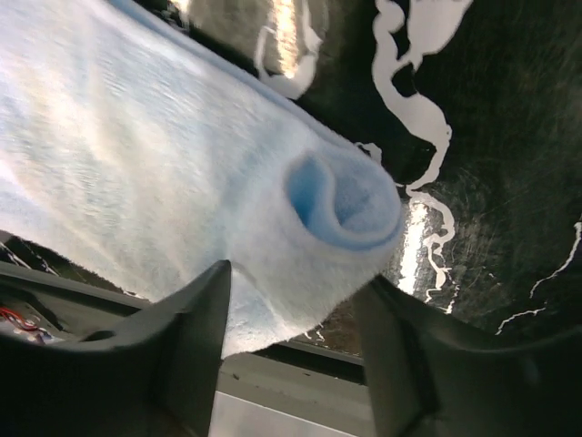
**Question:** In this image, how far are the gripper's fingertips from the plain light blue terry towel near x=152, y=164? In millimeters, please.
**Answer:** Distance from the fingertips to the plain light blue terry towel near x=152, y=164: 71 millimeters.

